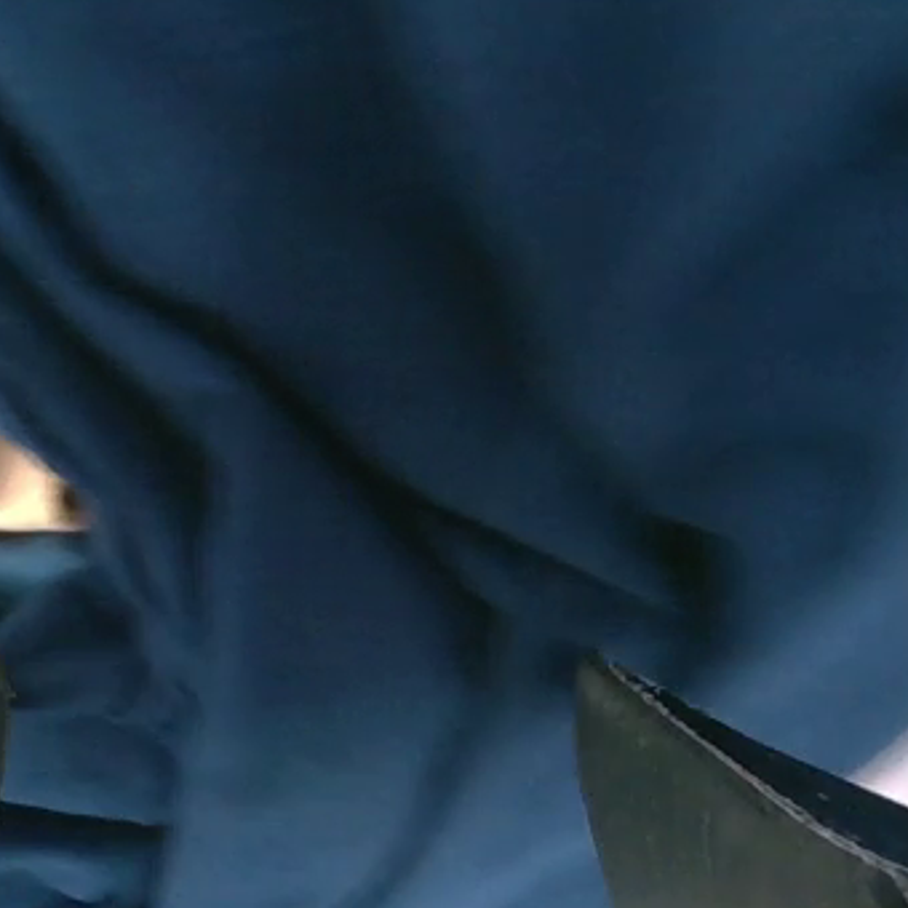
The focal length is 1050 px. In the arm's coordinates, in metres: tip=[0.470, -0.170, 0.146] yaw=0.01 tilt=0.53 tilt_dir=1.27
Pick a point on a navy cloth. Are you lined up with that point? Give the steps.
Navy cloth: pixel (781, 209)
Where the gripper would land: (286, 684)
Gap right in the picture ≈ 0.042 m
Gap up in the picture ≈ 0.067 m
Picture right, in the arm's axes = (cos(yaw), sin(yaw)) = (cos(0.01), sin(0.01)) = (1.000, 0.010)
Picture up, in the arm's axes = (-sin(yaw), cos(yaw)) = (-0.010, 1.000)
Move = gap right × picture right + gap up × picture up = 0.042 × (1.000, 0.010) + 0.067 × (-0.010, 1.000) = (0.041, 0.067) m
Target = tip + move = (0.470, -0.170) + (0.041, 0.067) = (0.511, -0.103) m
Distance to move = √(0.041² + 0.067²) = 0.079 m
Lined up (within 0.02 m)? 0.079 ≥ 0.02, so no
